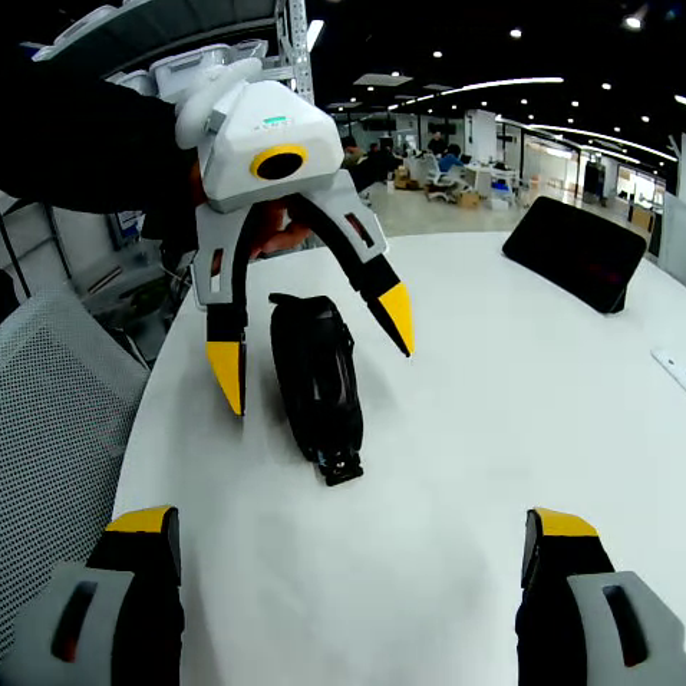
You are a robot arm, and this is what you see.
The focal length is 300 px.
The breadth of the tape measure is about 0.05 m.
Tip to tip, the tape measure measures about 0.12 m.
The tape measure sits 0.18 m from the camera.
